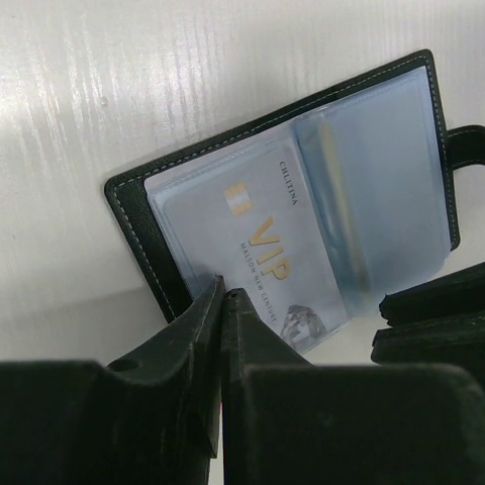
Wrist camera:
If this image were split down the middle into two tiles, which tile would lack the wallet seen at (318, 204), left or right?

Left

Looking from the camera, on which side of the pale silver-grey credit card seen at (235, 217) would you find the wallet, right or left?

Right

